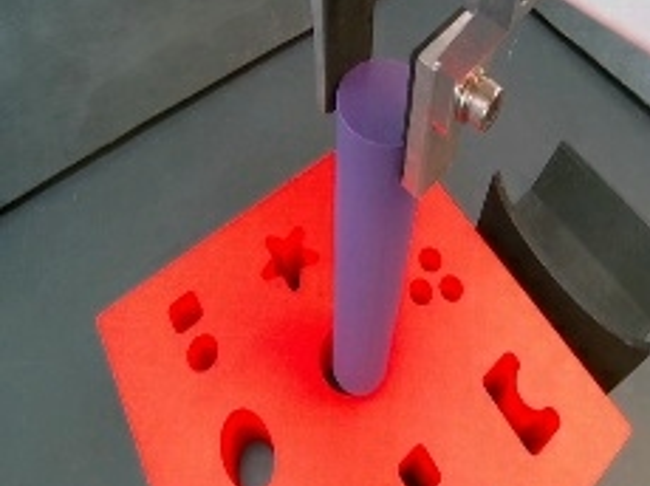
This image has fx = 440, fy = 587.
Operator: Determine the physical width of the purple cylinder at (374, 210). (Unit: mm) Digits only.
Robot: 29
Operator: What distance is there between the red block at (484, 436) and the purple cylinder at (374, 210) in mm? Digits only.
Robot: 146
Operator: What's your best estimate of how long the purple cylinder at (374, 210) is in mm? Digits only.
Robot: 140
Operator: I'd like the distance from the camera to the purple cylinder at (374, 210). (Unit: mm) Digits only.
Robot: 154
